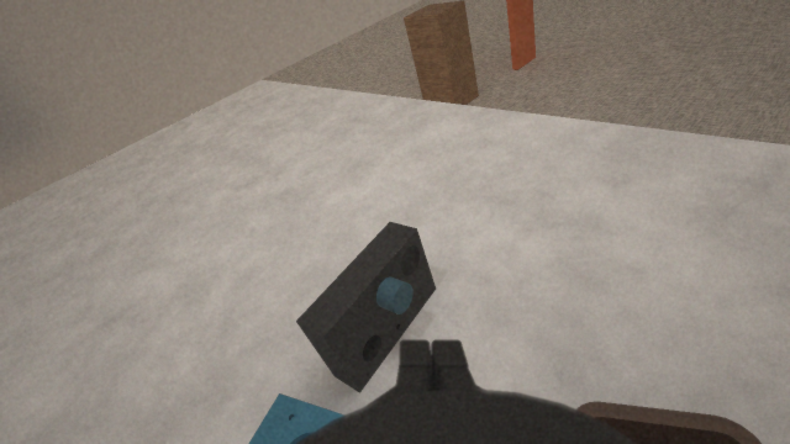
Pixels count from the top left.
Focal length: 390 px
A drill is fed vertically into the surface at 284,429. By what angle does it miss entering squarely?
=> 0°
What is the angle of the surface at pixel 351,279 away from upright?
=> 90°
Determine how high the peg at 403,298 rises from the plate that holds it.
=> 1.7 cm
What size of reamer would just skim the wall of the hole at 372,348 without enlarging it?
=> 2.2 cm
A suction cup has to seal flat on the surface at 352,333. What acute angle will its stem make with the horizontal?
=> 0°
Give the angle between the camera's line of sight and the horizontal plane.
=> 36°
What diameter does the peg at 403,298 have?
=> 2.5 cm
